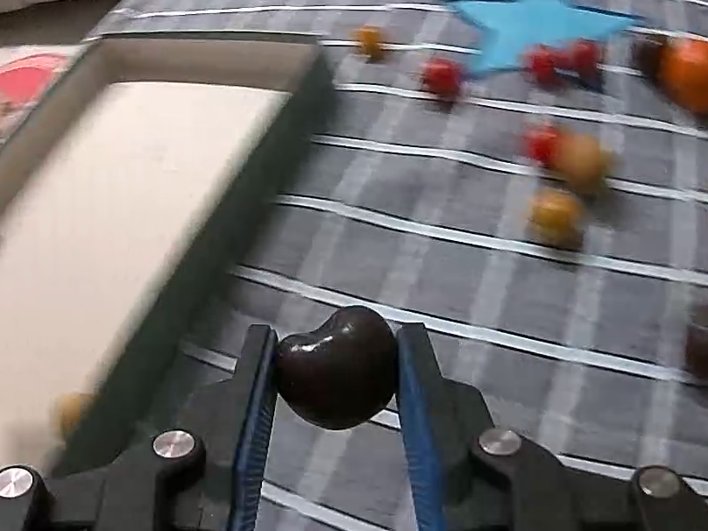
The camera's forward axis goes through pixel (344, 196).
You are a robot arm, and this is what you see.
Question: Where would the dark cherry be in the camera's coordinate system (x right, y down, z forward)? Give x, y, z in cm.
Answer: (0.1, 3.3, 10.8)

